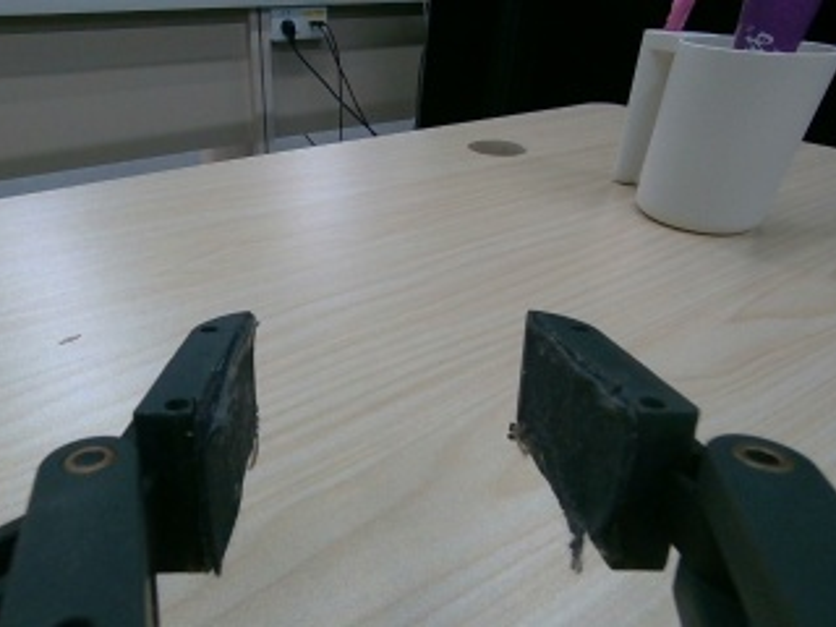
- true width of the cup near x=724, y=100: 104 millimetres
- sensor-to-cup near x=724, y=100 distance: 289 millimetres
